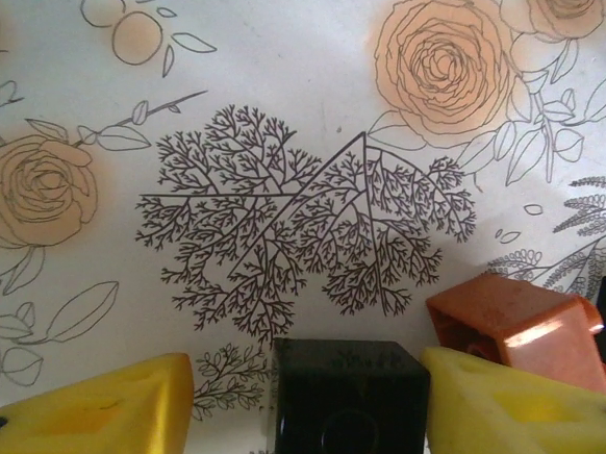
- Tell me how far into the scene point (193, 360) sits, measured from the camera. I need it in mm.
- Point (193, 360) sits about 101 mm away.
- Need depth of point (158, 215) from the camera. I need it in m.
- I'd estimate 0.10 m.
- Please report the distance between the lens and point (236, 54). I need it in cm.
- About 10 cm from the camera.
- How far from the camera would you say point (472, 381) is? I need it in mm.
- 73 mm from the camera.
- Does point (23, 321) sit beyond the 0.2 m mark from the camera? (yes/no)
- no
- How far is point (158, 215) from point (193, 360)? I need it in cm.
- It's about 4 cm.
